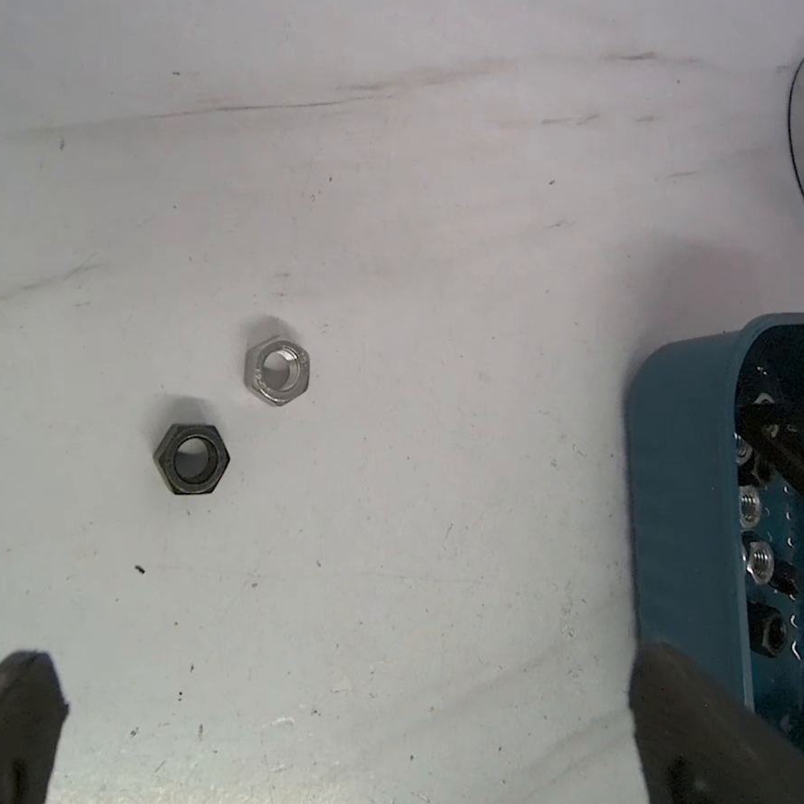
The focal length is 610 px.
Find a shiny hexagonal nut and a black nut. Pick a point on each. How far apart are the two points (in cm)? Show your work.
Shiny hexagonal nut: pixel (275, 374), depth ≈ 24.5 cm
Black nut: pixel (190, 469), depth ≈ 22.7 cm
Gap across the image ≈ 4.4 cm
Depth gap = 24.5 − 22.7 = 1.8 cm
Straight-line distance = √(gap across the image² + depth gap²) = √(4.4² + 1.8²) = 4.8 cm
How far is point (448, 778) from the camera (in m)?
0.269
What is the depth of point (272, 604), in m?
0.239
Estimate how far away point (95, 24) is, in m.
0.227
